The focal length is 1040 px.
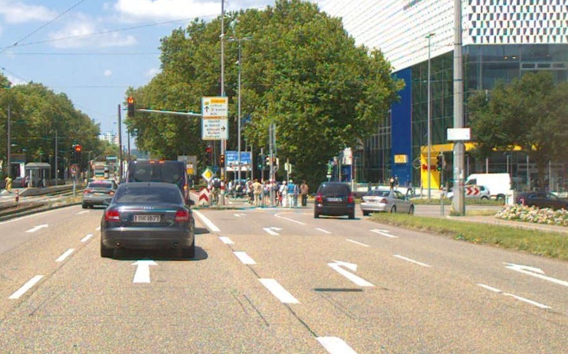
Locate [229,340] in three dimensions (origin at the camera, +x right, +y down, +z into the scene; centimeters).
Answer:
(-52, 147, 979)

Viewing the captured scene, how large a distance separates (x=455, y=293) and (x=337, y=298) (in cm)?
190

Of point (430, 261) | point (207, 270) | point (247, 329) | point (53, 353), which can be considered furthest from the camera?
point (430, 261)

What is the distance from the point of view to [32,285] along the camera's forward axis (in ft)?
47.6

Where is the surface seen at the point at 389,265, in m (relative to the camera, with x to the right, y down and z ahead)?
(1.92, 1.54, 19.27)

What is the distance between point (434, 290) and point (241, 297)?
2988 mm

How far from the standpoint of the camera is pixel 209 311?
12075 millimetres

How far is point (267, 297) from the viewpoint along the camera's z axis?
1358cm

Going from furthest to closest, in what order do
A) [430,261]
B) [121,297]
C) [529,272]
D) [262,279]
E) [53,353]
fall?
[430,261]
[529,272]
[262,279]
[121,297]
[53,353]

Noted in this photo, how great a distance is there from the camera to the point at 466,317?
1215 cm

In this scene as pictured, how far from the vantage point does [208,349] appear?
9.32 metres

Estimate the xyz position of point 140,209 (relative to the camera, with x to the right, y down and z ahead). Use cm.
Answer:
(-270, 58, 1935)

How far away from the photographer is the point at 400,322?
11.7 metres

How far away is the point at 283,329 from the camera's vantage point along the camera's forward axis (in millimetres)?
10684

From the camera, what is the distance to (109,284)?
14.9 metres

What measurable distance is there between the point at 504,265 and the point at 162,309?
947 centimetres

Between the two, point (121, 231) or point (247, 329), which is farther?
point (121, 231)

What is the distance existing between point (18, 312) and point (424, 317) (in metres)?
4.62

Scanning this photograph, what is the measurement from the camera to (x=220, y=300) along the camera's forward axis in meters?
13.3

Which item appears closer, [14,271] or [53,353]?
[53,353]

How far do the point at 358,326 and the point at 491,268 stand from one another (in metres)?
8.65

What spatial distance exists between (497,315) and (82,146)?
185 feet

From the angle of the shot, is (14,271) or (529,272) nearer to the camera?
(14,271)
